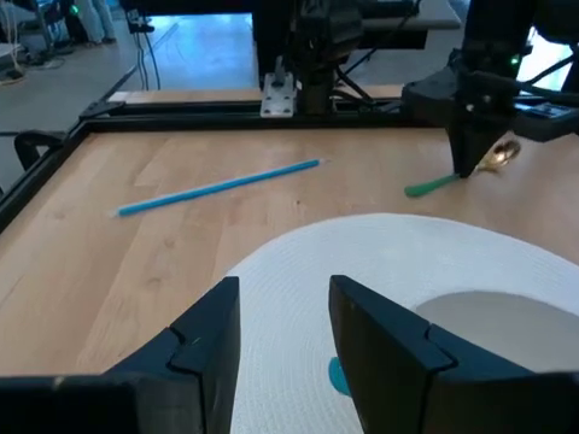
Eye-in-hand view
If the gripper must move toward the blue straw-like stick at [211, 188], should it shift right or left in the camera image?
Left.
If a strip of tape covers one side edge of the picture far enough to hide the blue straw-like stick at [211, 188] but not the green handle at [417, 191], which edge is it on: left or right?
Left.
